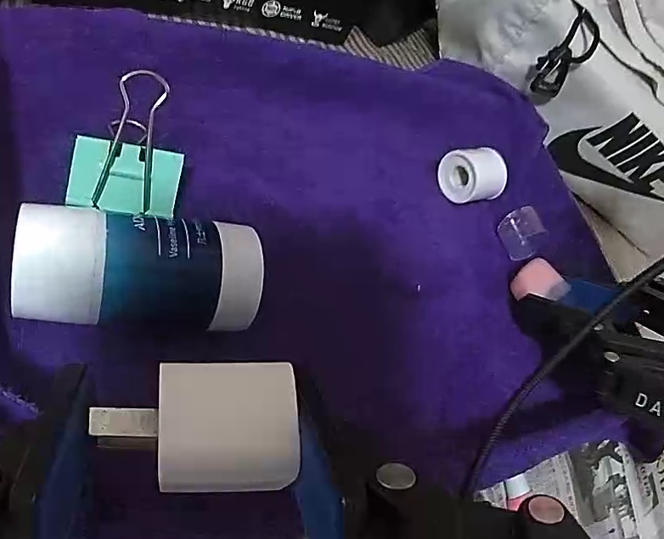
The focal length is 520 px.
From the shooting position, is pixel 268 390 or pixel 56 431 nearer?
pixel 56 431

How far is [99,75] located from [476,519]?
8.30 inches

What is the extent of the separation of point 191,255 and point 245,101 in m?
0.12

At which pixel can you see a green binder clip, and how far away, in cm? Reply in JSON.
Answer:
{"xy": [127, 174], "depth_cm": 17.5}

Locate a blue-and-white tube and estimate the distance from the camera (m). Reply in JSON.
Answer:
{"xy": [140, 273], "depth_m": 0.139}

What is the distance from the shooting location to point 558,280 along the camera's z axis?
0.27 m

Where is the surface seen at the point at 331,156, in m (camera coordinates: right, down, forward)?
(0.001, -0.056, 0.257)

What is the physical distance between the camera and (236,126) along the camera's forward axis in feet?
0.77

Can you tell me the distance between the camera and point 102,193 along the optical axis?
0.17 metres

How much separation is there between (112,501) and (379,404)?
0.10m

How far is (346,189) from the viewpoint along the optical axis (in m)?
0.25

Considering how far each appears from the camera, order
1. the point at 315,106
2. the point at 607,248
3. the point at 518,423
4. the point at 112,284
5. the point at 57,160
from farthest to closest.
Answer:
the point at 607,248 → the point at 315,106 → the point at 518,423 → the point at 57,160 → the point at 112,284

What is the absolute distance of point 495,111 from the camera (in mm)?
319

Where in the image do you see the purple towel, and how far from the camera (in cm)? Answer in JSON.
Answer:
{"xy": [323, 165], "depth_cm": 25.0}

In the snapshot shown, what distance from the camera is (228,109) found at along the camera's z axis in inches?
9.22

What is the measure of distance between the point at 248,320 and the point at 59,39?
142 millimetres

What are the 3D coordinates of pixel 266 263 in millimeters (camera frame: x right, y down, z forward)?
(-26, -2, 202)

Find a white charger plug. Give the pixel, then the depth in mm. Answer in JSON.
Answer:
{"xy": [227, 426], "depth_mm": 93}

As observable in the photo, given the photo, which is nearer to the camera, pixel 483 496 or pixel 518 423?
pixel 483 496

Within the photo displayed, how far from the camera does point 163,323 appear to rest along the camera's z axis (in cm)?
14.9

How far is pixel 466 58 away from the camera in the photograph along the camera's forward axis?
35.0cm
